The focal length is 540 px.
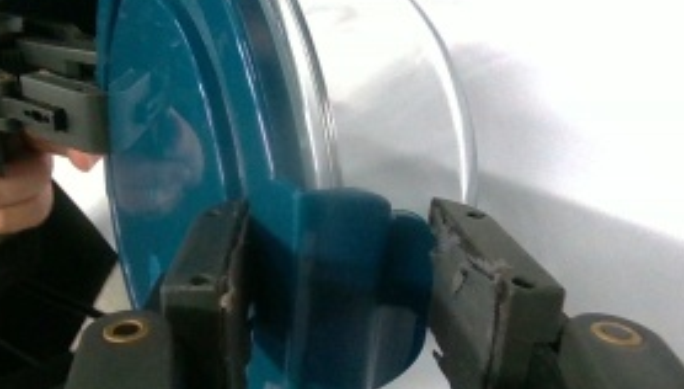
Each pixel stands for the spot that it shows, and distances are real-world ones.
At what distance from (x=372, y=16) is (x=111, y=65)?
4.83 inches

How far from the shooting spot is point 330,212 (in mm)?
87

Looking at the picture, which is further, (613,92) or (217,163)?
(613,92)

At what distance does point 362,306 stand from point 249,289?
1.9cm

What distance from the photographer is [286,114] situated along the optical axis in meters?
0.095

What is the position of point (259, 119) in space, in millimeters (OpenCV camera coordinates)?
(-15, -13, 93)

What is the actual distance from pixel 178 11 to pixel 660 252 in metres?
0.133

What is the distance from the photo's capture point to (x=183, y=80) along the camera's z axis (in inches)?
5.20

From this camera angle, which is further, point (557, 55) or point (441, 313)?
point (557, 55)

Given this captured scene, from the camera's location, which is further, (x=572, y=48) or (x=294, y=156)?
(x=572, y=48)

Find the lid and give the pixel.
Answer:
(183, 97)

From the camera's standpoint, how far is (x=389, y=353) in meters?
0.103

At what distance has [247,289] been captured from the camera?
8.7 cm

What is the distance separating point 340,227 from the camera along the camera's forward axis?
0.288 feet

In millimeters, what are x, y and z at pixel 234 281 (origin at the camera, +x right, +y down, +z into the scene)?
(-16, 13, 77)

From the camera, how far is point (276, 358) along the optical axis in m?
0.091

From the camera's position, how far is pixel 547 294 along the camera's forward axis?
72 millimetres

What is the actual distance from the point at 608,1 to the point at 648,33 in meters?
0.019
